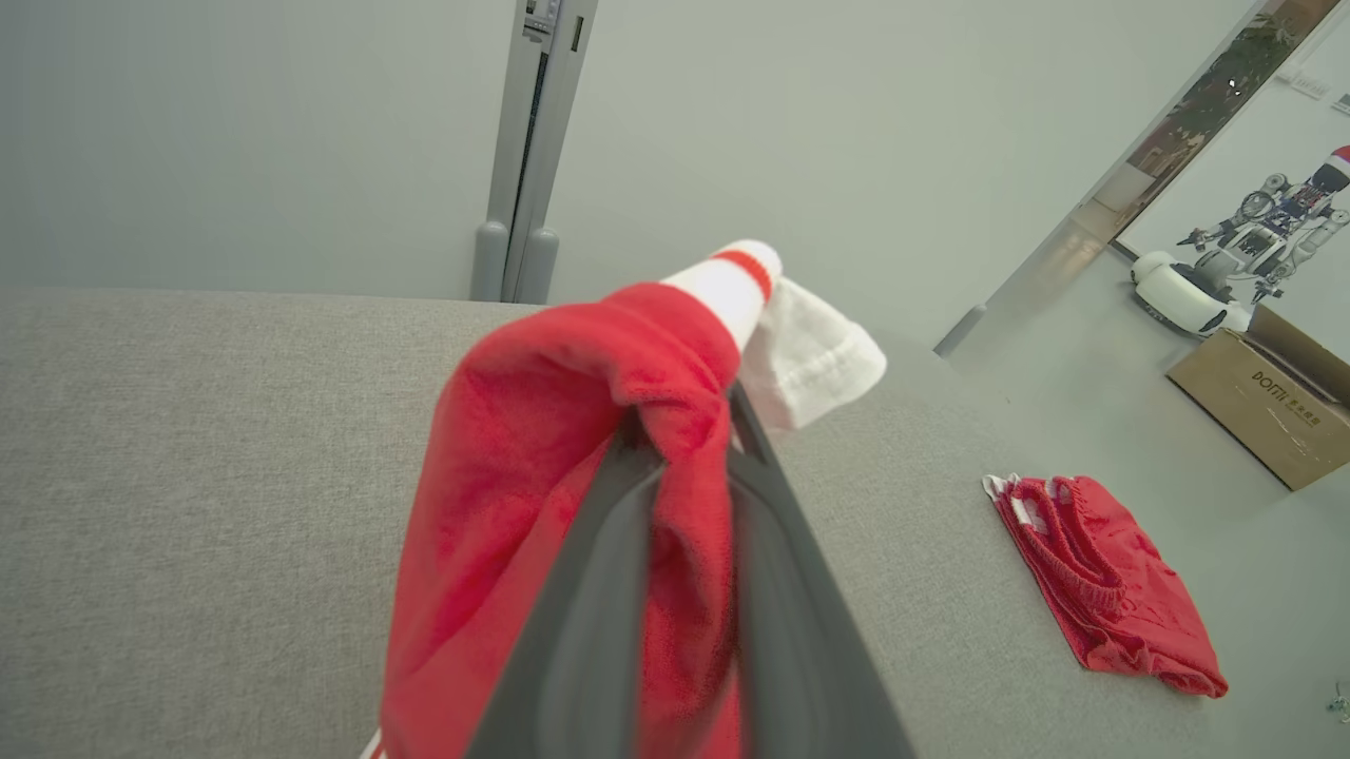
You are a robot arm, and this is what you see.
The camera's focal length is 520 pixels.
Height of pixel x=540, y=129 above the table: 15 mm.
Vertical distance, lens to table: 248 mm.
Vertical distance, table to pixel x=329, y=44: 54 mm.
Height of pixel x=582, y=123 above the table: 34 mm.
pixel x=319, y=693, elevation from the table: 0 mm.
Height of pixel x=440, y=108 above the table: 16 mm.
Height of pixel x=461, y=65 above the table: 65 mm.
